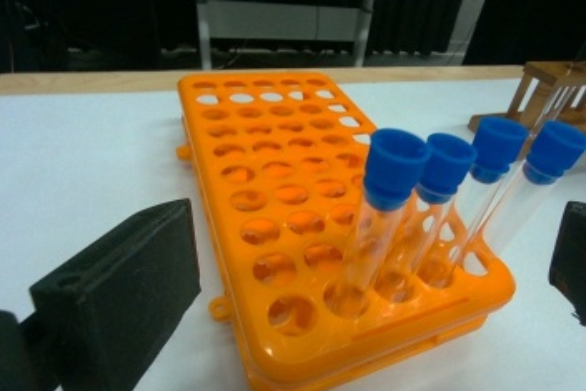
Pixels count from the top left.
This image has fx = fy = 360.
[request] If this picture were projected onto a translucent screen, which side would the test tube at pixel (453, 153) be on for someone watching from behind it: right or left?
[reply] left
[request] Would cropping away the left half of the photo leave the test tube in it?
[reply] yes
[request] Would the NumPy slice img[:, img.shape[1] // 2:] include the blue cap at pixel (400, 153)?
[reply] yes
